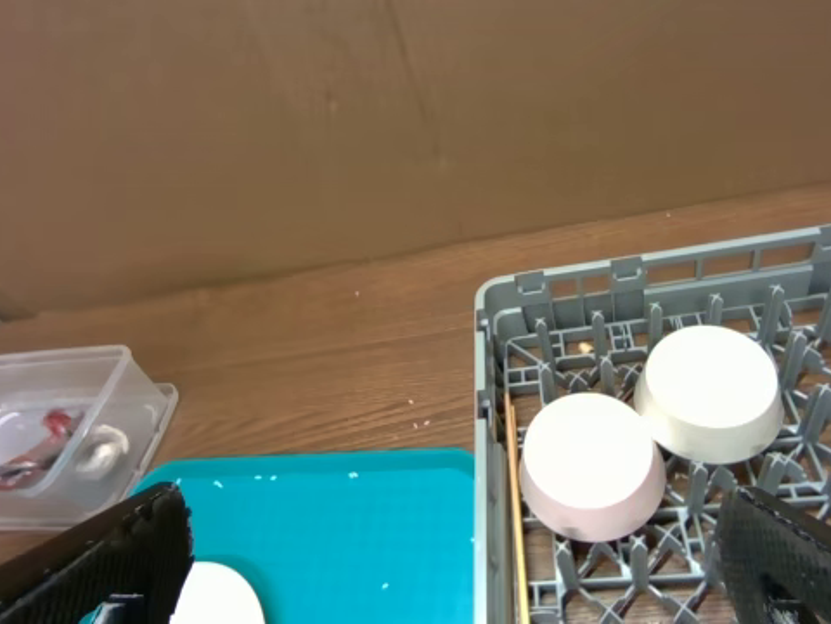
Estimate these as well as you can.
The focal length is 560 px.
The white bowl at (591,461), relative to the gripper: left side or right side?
right

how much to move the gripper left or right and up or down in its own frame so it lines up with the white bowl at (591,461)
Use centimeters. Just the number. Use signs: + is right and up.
(10.2, -20.9)

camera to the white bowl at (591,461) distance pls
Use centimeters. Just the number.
42.4

